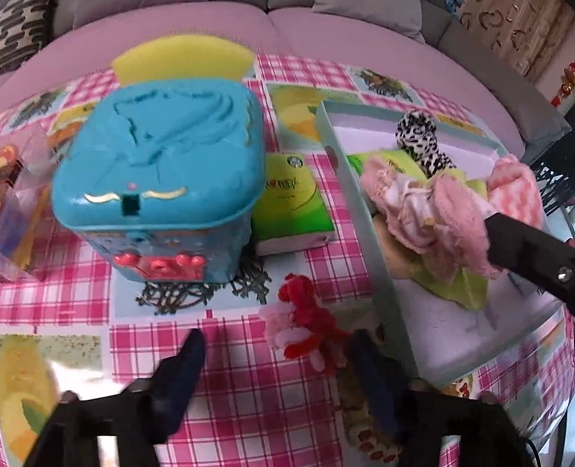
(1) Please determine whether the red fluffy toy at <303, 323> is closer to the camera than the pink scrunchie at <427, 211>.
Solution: No
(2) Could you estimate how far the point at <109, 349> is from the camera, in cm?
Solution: Around 11.1 cm
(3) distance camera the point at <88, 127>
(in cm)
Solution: Around 7.6 cm
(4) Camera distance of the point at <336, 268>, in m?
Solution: Around 0.166 m
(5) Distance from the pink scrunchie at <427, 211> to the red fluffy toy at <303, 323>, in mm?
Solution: Around 76 mm
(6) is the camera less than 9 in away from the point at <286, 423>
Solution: Yes
